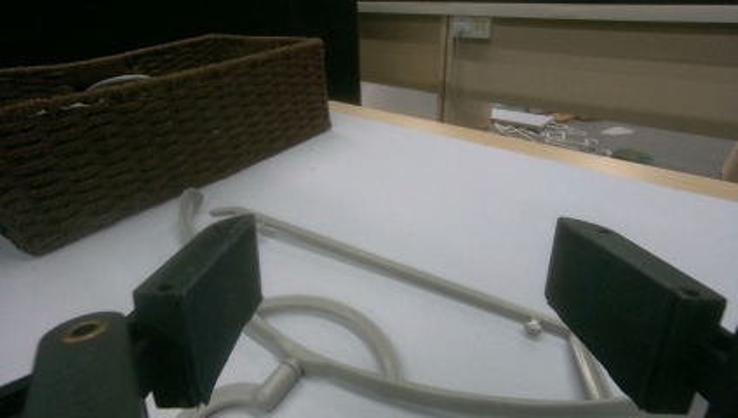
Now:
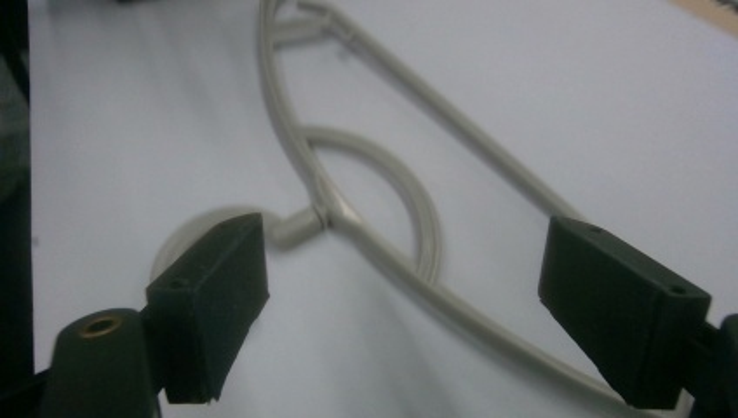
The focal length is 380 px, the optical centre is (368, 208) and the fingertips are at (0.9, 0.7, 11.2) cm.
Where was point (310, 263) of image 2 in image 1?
[297, 411]
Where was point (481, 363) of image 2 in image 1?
out of view
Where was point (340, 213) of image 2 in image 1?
[307, 359]
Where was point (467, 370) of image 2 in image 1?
out of view
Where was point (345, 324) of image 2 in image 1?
out of view
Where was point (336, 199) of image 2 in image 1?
[299, 348]
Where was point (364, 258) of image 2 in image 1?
[341, 389]
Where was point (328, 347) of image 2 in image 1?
out of view
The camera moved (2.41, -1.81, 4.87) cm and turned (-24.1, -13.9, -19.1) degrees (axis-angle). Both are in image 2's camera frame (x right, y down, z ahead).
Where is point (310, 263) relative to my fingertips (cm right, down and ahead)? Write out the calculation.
Same point in image 1: (297, 411)
Lens distortion: small
Without the rotation = (297, 411) rotated by (24.1, 13.9, 19.1) degrees = (363, 219)
Shift in x = 363 - 310 = 53 px
Pixels from centre = 363 - 368 = -5 px
Depth = (focal length × move right - pixels from centre × move ahead) / shift = (380 × 2.41 - (-5) × 4.87) / 53 = (915.8 - (-24.35)) / 53 = 940.15 / 53 = 17.7 cm
Right of the camera = (x - centre x) × depth / focal length = (310 - 368) × 17.7 / 380 = -2.7 cm
Down from the camera = (y - centre y) × depth / focal length = (263 - 208) × 17.7 / 380 = 2.6 cm
From the fingertips = (right, down, depth) - fingertips = (-2.7, 2.6, 17.7) - (0.9, 0.7, 11.2) = (-3.6, 1.9, 6.5) cm
Is that point where the fingertips would close? no
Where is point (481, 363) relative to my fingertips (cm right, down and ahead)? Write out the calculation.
Same point in image 1: out of view, so can't triangulate
Estimated depth ≈ 15.8 cm
Right of the camera = (x - centre x) × depth / focal length = (481 - 368) × 15.8 / 380 = 4.7 cm
Down from the camera = (y - centre y) × depth / focal length = (363 - 208) × 15.8 / 380 = 6.4 cm
From the fingertips = (right, down, depth) - fingertips = (4.7, 6.4, 15.8) - (0.9, 0.7, 11.2) = (3.8, 5.7, 4.6) cm
Is that point where the fingertips would close? no
